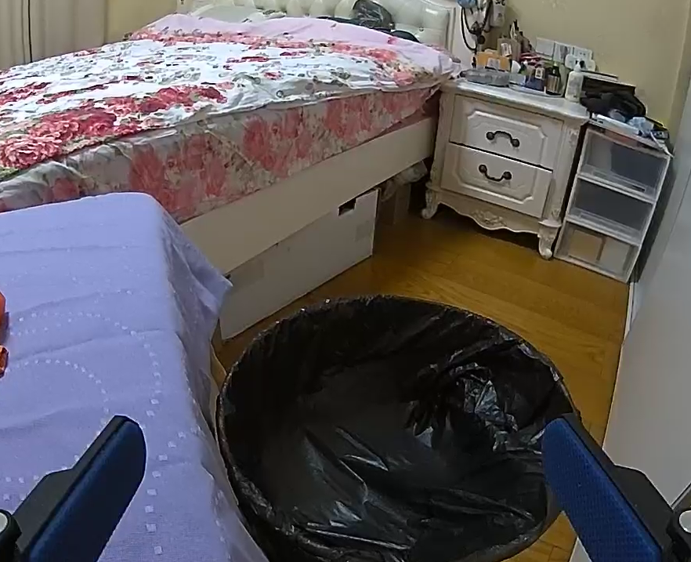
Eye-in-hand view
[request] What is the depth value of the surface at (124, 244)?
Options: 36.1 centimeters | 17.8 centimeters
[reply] 36.1 centimeters
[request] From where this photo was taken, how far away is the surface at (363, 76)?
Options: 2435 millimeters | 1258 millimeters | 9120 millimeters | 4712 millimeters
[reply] 1258 millimeters
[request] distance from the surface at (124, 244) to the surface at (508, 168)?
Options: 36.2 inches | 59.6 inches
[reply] 59.6 inches
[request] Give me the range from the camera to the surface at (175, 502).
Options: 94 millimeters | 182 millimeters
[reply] 182 millimeters
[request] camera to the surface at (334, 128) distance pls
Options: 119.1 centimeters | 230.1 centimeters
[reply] 119.1 centimeters
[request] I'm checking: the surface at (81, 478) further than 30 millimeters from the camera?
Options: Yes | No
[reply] Yes
